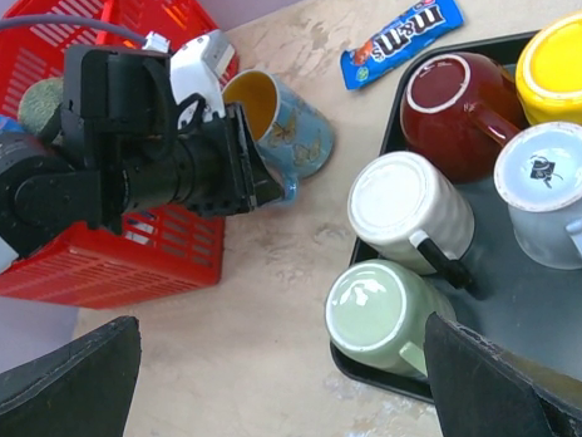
Where would you grab the black tray at pixel (546, 315), its left or right side, to pull it in toward the middle of the image?
left
Between the red mug at pixel (459, 106) and the image centre, which has the smaller pixel x-coordinate, the object or the centre?
the centre
If the gripper moved a little to the right in this view, would it get closer to the pale green ceramic mug at pixel (379, 307)?
yes
